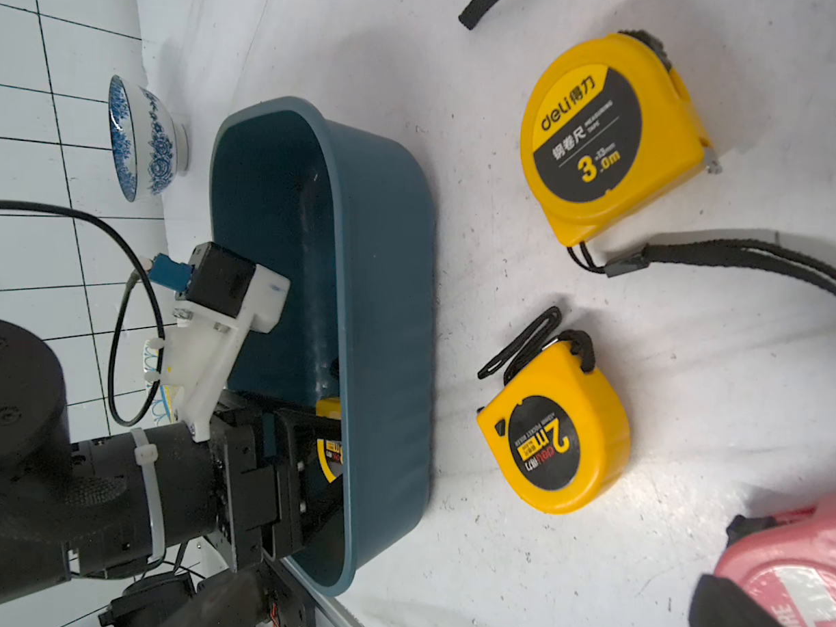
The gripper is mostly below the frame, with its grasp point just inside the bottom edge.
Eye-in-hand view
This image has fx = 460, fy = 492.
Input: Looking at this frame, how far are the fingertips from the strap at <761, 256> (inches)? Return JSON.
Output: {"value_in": 4.7}
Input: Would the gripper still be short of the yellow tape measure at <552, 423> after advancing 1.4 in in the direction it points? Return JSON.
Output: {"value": true}
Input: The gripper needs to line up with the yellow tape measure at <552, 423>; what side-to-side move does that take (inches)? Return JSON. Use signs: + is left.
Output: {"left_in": -1.2}
